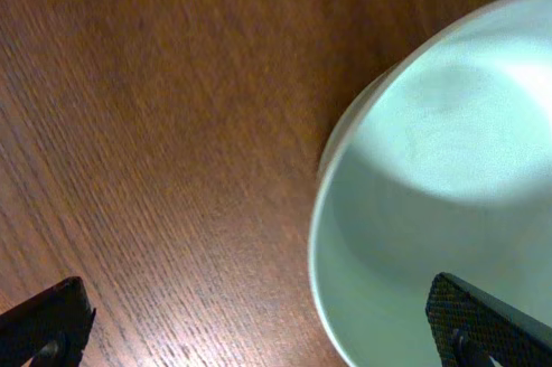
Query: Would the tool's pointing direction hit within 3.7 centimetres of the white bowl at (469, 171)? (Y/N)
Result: N.
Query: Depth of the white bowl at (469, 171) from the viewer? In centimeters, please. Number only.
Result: 13.9
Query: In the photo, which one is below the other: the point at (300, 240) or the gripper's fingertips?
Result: The gripper's fingertips.
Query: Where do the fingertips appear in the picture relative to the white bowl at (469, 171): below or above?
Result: Below.
